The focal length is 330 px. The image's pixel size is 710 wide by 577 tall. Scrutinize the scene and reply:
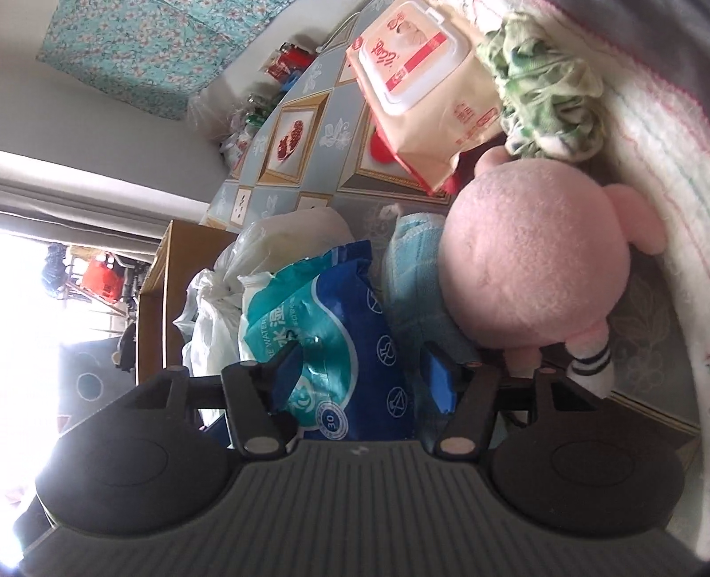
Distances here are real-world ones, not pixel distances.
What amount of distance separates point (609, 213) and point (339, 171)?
10.75 inches

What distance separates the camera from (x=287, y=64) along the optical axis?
4.869 feet

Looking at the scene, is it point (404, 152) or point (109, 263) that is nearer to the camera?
point (404, 152)

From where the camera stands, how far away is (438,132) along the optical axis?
196mm

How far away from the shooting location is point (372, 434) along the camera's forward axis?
0.13 m

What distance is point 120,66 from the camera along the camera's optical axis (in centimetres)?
116.2

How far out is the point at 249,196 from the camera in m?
0.49

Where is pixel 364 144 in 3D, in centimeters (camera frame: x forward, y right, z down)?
(31.0, 0.5, -12.3)

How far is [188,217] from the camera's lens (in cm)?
161.8

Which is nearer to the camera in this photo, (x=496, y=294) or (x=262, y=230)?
(x=496, y=294)

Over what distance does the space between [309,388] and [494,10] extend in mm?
227

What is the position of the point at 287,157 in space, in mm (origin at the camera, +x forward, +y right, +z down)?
(424, -96, -152)

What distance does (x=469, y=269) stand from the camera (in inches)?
5.27

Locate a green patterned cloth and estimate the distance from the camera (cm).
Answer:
(546,102), 10.6 cm

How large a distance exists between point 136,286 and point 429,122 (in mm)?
2028

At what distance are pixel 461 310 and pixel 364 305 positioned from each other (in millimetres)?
46

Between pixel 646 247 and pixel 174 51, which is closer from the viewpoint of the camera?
pixel 646 247

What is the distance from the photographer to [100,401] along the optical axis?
174.1 cm

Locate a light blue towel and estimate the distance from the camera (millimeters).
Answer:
(412, 284), 188 millimeters
